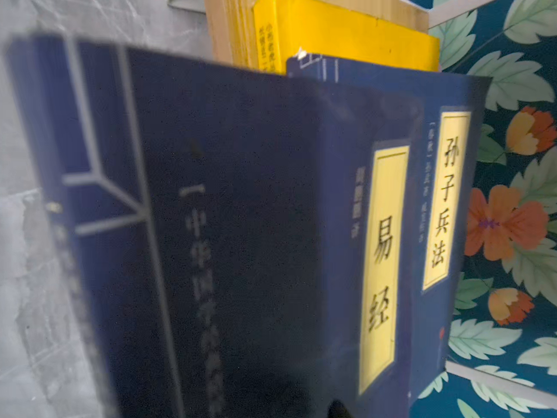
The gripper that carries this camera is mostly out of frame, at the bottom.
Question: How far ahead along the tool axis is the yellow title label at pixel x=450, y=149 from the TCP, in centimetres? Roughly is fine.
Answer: Measured along the approach axis, the fingertips are short of the yellow title label at pixel x=450, y=149 by 9 cm.

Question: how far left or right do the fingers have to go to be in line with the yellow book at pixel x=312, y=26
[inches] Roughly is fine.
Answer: The lateral offset of the yellow book at pixel x=312, y=26 from the gripper fingertips is 1 in to the right.

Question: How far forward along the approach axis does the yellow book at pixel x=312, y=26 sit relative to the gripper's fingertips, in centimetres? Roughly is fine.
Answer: Along where the gripper points, the separation between its tips and the yellow book at pixel x=312, y=26 is 8 cm.

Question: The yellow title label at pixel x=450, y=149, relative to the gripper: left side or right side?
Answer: In this image, the yellow title label at pixel x=450, y=149 sits on the gripper's right.

